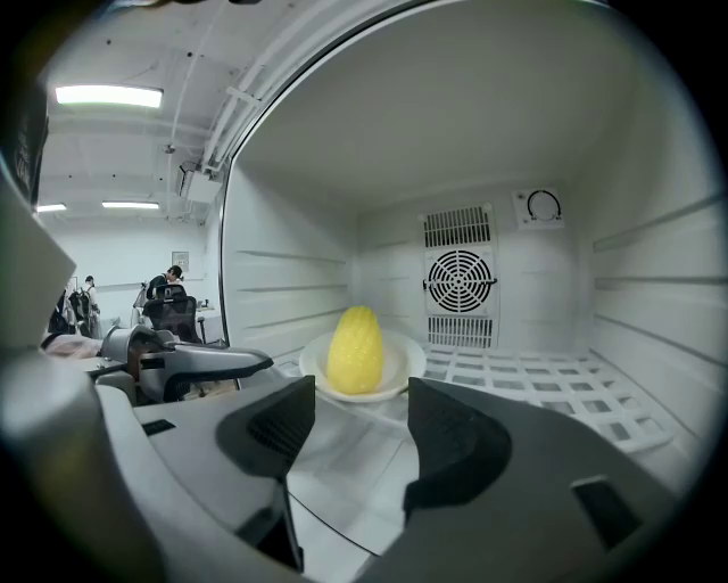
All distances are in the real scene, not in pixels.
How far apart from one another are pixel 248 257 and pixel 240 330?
77mm

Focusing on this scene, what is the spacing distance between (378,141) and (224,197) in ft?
0.553

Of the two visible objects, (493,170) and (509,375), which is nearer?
(509,375)

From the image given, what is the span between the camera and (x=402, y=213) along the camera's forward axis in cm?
24.6

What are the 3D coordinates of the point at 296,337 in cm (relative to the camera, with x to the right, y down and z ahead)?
(-7.9, 5.8, 21.1)

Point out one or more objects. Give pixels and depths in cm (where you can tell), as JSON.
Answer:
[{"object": "round fan grille", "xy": [460, 279], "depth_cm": 20.0}, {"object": "shallow white round plate", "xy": [407, 366]}, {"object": "white shelf", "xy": [535, 380]}]

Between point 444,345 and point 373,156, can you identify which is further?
point 444,345

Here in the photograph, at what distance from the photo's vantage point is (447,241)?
213 millimetres

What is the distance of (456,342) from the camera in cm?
21.6

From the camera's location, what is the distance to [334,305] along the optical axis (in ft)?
0.880

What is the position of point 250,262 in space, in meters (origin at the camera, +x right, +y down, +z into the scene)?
(-0.115, -0.033, 0.166)

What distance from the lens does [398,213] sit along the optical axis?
0.818 ft

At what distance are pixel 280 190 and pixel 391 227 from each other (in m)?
0.169

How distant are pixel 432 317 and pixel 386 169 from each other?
0.667 feet

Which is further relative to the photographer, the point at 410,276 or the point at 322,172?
the point at 410,276

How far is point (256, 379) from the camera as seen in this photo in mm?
165

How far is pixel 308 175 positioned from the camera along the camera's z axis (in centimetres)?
18.0

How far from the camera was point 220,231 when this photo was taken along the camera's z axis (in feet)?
0.481
